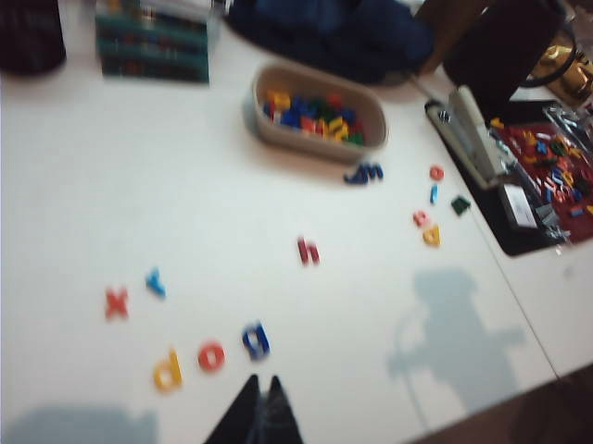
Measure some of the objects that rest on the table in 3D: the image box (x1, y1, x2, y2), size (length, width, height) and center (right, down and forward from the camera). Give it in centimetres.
beige plastic bin: [253, 64, 387, 163]; [18.6, 11.8, 4.6]; [3.0, -14.1, 57.3] cm

